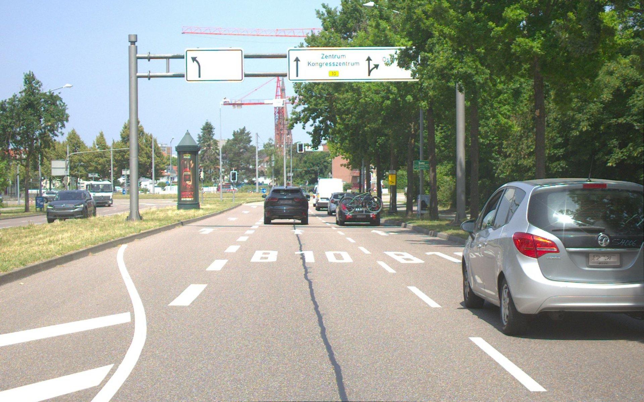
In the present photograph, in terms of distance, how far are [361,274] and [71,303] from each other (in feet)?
21.6

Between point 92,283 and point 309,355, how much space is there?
8.11m

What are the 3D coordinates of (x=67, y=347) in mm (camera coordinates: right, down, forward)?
(-2373, 1405, 10791)

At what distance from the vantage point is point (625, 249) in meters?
10.2

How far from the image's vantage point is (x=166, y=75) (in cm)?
4330

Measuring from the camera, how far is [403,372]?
9492mm

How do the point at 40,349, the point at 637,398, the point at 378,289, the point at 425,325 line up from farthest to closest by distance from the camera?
the point at 378,289, the point at 425,325, the point at 40,349, the point at 637,398

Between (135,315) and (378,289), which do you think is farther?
(378,289)

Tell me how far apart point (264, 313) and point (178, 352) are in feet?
11.1

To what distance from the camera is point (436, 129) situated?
2237 inches

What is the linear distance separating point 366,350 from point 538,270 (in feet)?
5.76

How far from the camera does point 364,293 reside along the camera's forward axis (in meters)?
16.5

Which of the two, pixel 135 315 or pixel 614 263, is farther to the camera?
pixel 135 315

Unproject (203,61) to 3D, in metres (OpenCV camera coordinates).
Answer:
(-4.36, -5.05, 43.15)

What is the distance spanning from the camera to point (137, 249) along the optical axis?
26.9 meters

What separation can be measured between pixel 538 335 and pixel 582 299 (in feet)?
2.07

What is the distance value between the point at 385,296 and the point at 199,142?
62494mm

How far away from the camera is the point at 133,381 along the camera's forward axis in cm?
898

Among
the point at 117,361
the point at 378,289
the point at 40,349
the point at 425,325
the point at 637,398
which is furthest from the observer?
the point at 378,289

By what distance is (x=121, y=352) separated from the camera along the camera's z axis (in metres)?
10.5

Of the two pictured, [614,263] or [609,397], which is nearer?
[609,397]

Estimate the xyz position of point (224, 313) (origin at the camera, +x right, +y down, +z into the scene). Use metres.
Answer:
(-1.14, 1.38, 13.67)

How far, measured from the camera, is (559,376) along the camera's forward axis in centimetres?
948
